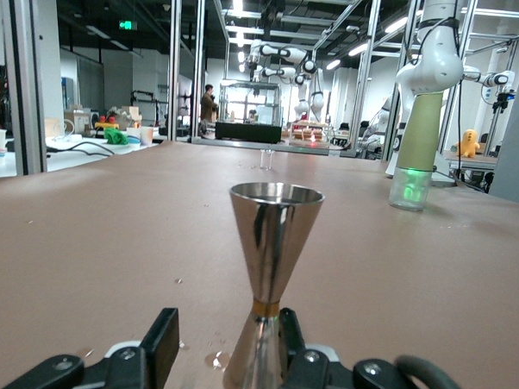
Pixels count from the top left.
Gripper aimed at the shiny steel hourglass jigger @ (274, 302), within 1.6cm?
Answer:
no
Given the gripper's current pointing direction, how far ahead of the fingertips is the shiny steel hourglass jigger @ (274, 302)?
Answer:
approximately 1.4cm
